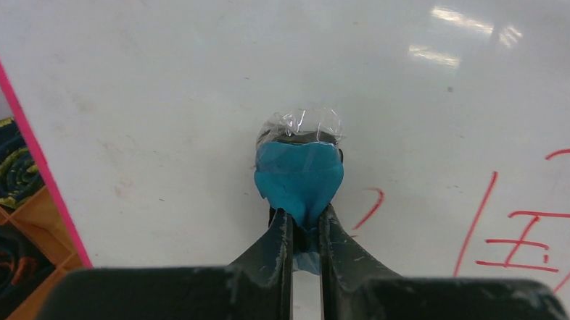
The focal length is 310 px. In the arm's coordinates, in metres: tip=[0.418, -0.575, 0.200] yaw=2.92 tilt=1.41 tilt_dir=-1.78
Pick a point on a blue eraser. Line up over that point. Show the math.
Blue eraser: pixel (299, 174)
Spot straight below the gripper: (309, 212)
Error right in the image ≈ 0.000 m
Error up in the image ≈ 0.001 m
Image right, in the arm's axes = (cos(yaw), sin(yaw)) = (cos(2.92), sin(2.92)) = (-0.976, 0.220)
Image up, in the arm's axes = (-sin(yaw), cos(yaw)) = (-0.220, -0.976)
Move = error right × image right + error up × image up = 0.000 × (-0.976, 0.220) + 0.001 × (-0.220, -0.976) = (0.000, -0.001) m
New position = tip + move = (0.418, -0.575) + (0.000, -0.001) = (0.418, -0.576) m
Distance to move = √(0.000² + (-0.001)²) = 0.001 m
Already lined up (within 0.02 m)? 0.001 < 0.02, so yes
